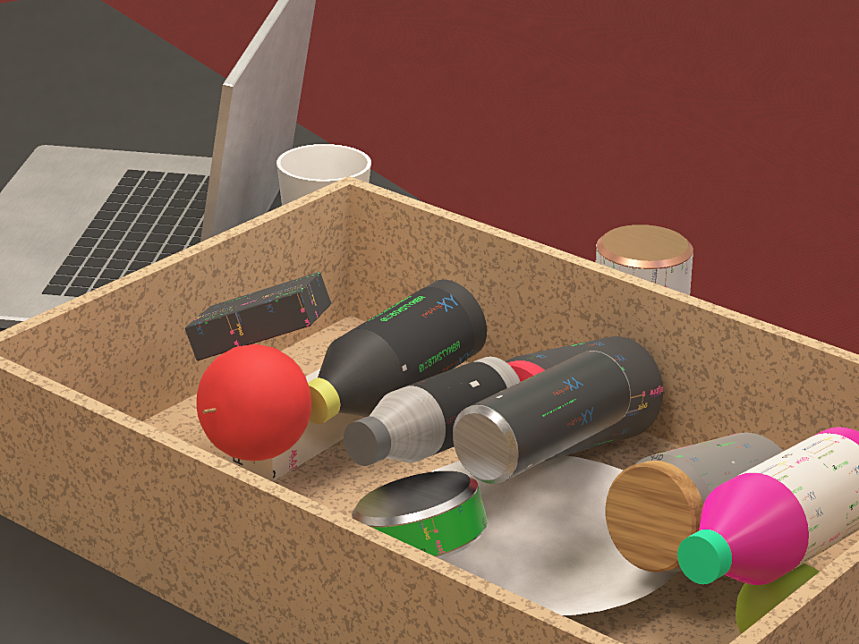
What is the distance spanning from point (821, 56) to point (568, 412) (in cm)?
310.5

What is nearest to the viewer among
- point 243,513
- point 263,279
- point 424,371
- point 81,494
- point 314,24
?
point 243,513

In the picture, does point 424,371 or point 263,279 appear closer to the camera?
point 424,371

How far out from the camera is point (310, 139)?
87.67 inches

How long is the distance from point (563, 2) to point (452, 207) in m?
1.075

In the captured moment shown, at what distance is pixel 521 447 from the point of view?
146.1 cm

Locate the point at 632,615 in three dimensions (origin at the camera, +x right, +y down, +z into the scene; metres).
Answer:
(0.132, 0.192, 1.501)

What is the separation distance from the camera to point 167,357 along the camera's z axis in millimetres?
1721

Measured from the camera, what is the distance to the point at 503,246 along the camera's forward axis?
1.746 m

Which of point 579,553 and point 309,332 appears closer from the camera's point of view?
point 579,553

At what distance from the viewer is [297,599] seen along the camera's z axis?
1423 millimetres

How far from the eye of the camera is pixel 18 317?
1.850m

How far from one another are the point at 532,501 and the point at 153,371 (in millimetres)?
308

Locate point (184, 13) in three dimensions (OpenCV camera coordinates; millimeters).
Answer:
(-494, -622, 4640)

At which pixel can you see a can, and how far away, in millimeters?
(427, 512), 1464 millimeters

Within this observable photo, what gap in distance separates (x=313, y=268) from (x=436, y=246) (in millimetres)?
104

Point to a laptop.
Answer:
(152, 197)

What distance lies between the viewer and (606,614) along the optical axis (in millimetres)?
1501

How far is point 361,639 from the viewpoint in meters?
1.396
